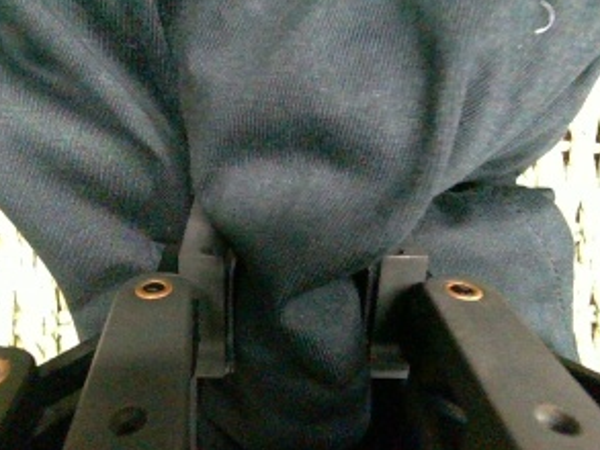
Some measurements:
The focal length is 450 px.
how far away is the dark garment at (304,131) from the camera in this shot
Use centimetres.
8.0
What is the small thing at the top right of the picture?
A curved white thread or piece of lint
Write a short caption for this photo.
Gripper closing on dark fabric
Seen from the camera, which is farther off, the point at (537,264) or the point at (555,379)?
point at (537,264)
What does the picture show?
A black two-fingered gripper has a bunched fold of dark cloth between its jaws, above a pale woven-looking surface.
